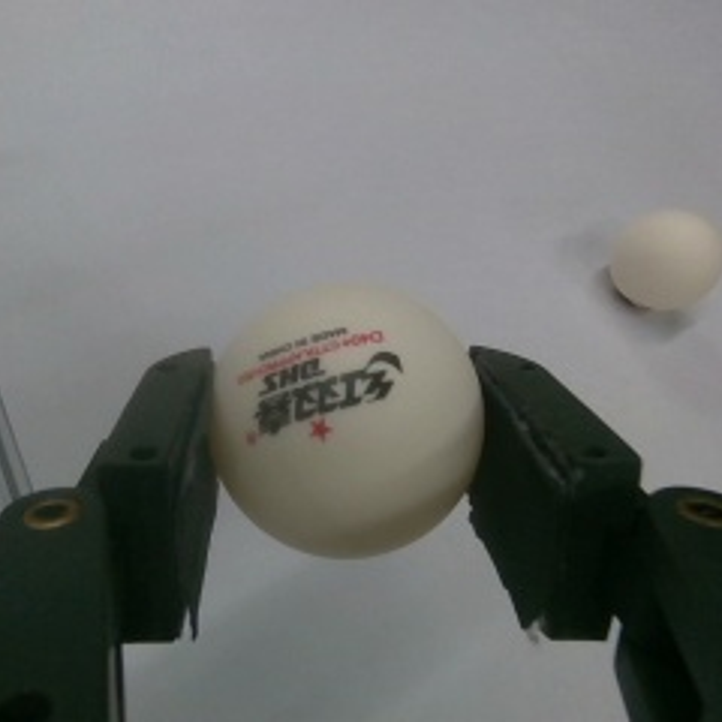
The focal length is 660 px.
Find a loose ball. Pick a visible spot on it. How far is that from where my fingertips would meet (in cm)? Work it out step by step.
Where the fingertips would meet: at (332, 404), depth: about 11.4 cm
Loose ball: at (669, 260), depth: about 24.5 cm
Ahead = object depth - fingertip depth = 24.5 - 11.4 = 13.1 cm
Right of the fingertips: about 13.8 cm
Down from the fingertips: about -4.6 cm
Straight-line distance = sqrt(ahead^2 + right^2 + down^2) = sqrt(13.1^2 + 13.8^2 + (-4.6)^2) = 19.6 cm
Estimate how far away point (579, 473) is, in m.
0.068
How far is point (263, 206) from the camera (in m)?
0.259
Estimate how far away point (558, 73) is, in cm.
36.7
